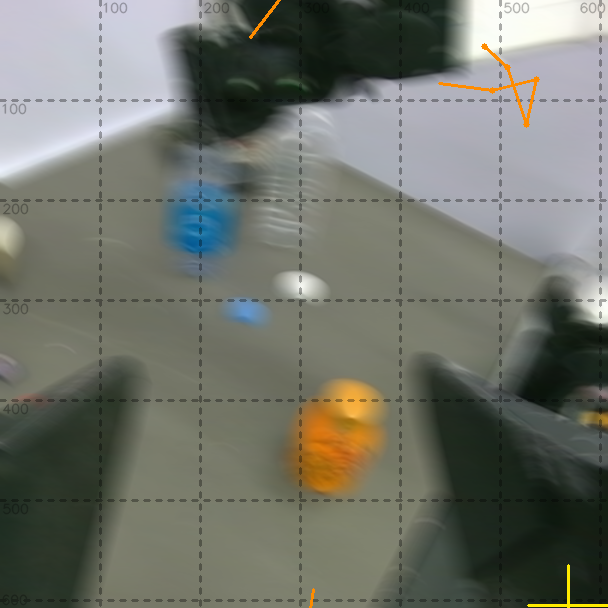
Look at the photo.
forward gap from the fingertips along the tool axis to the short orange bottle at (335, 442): 9.5 cm.
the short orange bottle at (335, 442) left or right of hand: Right.
